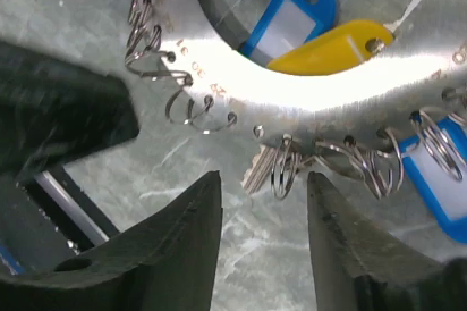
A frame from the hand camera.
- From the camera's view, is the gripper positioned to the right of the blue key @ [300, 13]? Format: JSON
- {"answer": false}
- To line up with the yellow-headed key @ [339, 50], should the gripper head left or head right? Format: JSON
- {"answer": "right"}
